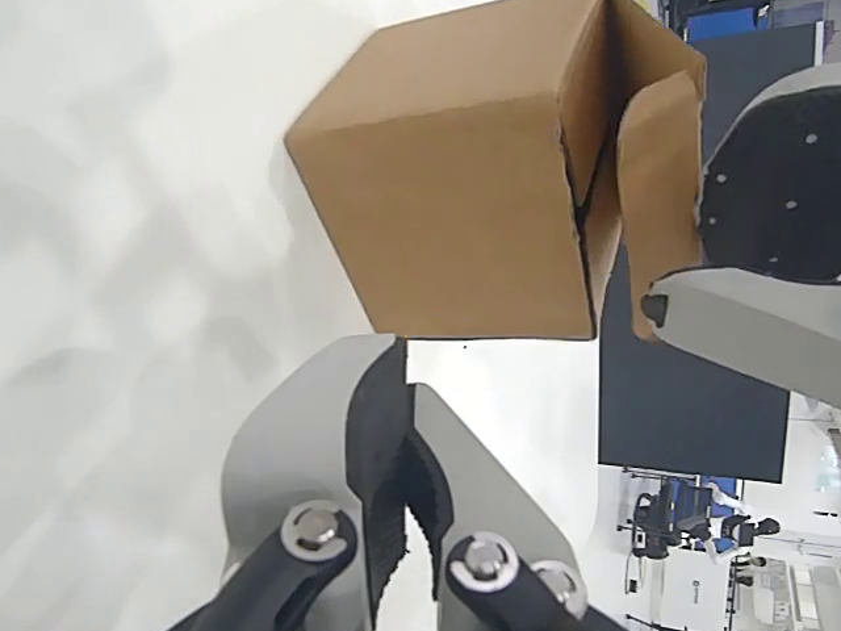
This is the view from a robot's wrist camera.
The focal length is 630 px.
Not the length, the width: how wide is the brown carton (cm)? approximately 11.3 centimetres
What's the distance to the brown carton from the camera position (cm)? approximately 17.4 centimetres
